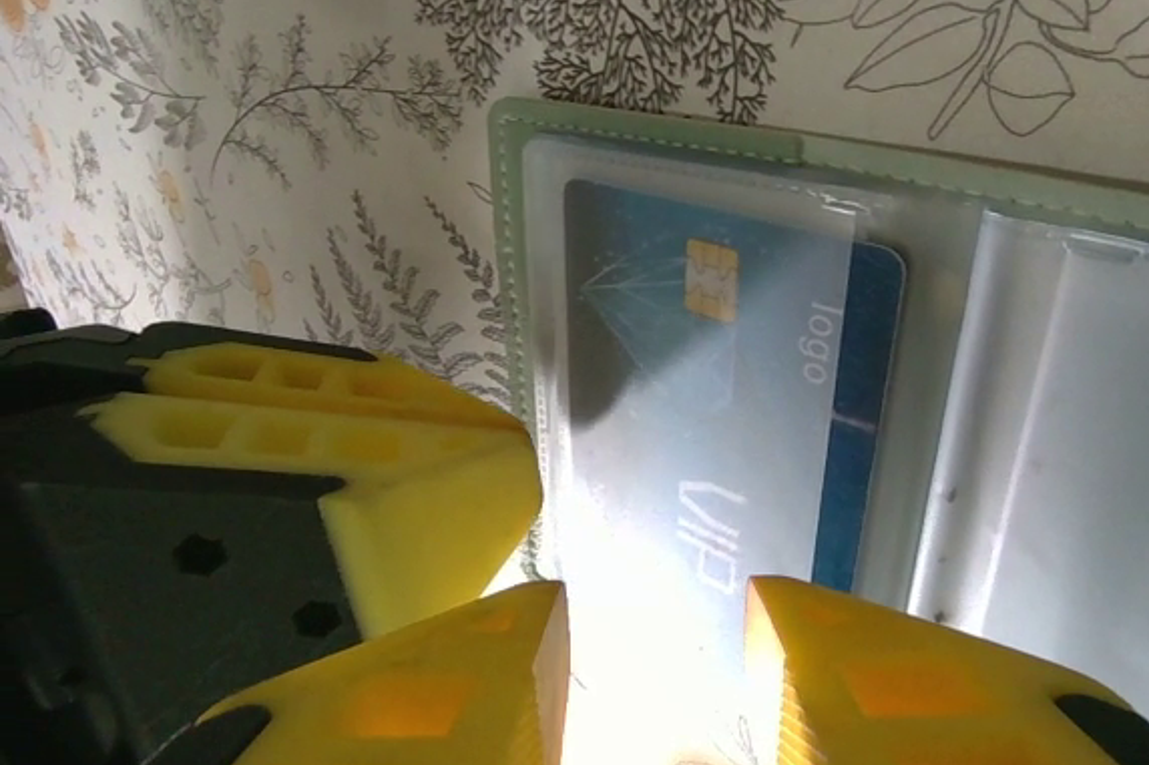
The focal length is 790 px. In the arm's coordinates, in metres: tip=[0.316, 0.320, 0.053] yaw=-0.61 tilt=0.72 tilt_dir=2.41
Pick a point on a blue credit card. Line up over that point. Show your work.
Blue credit card: at (730, 336)
Going straight down, the gripper lands at: (791, 503)
Error right in the picture ≈ -0.012 m
Error up in the picture ≈ 0.024 m
Picture right, in the arm's axes = (cos(yaw), sin(yaw)) = (cos(-0.61), sin(-0.61)) = (0.820, -0.573)
Picture up, in the arm's axes = (-sin(yaw), cos(yaw)) = (0.573, 0.820)
Move = error right × picture right + error up × picture up = -0.012 × (0.820, -0.573) + 0.024 × (0.573, 0.820) = (0.004, 0.027) m
Target = tip + move = (0.316, 0.320) + (0.004, 0.027) = (0.320, 0.347) m
Length of the move = √(0.004² + 0.027²) = 0.027 m
Lined up to begin with (within 0.02 m)? 0.027 ≥ 0.02, so no
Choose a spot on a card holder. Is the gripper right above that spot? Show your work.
Card holder: at (1077, 432)
Going straight down, the gripper lands at: (791, 503)
Error right in the picture ≈ 0.034 m
Error up in the picture ≈ 0.023 m
Picture right, in the arm's axes = (cos(yaw), sin(yaw)) = (cos(-0.61), sin(-0.61)) = (0.820, -0.573)
Picture up, in the arm's axes = (-sin(yaw), cos(yaw)) = (0.573, 0.820)
Move = error right × picture right + error up × picture up = 0.034 × (0.820, -0.573) + 0.023 × (0.573, 0.820) = (0.041, -0.001) m
Target = tip + move = (0.316, 0.320) + (0.041, -0.001) = (0.357, 0.319) m
Length of the move = √(0.041² + (-0.001)²) = 0.041 m
Lined up (within 0.02 m)? 0.041 ≥ 0.02, so no
